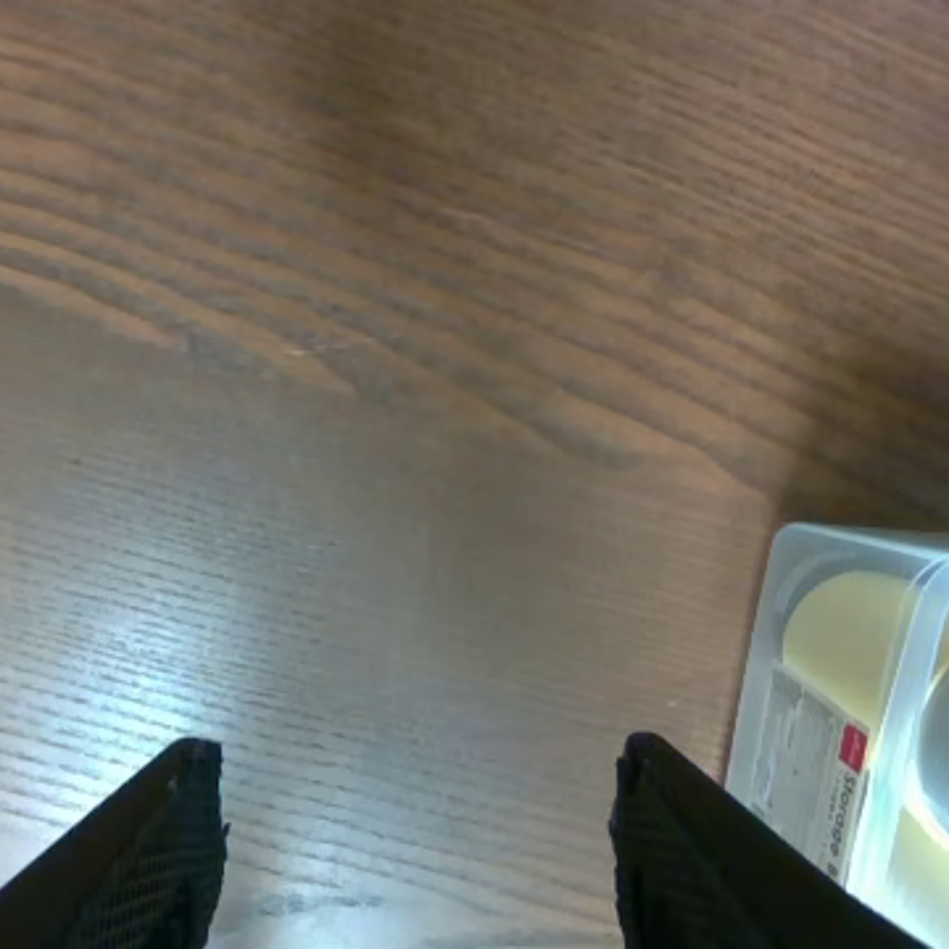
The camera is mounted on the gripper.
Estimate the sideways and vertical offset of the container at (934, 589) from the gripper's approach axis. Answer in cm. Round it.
14 cm right, 5 cm down
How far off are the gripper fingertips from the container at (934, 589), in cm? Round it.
Approx. 19 cm
